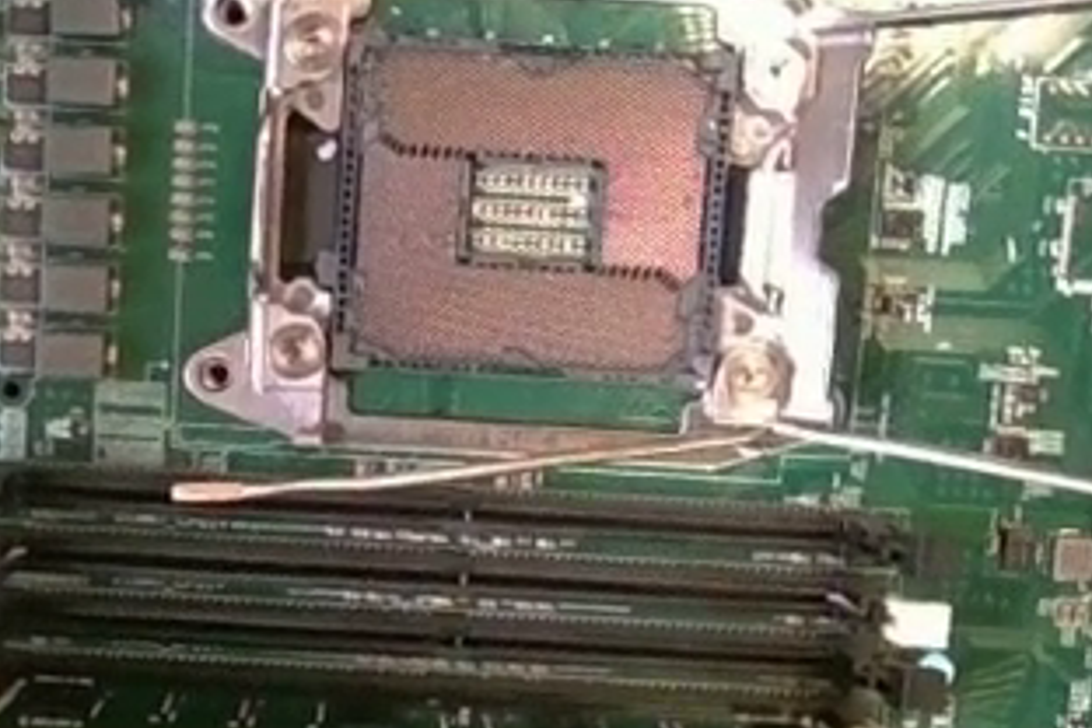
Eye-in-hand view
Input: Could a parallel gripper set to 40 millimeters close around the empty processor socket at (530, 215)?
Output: no
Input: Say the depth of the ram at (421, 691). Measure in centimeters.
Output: 21.9
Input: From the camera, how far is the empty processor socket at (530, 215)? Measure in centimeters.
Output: 21.2
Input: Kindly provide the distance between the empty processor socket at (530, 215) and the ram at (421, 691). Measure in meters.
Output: 0.077
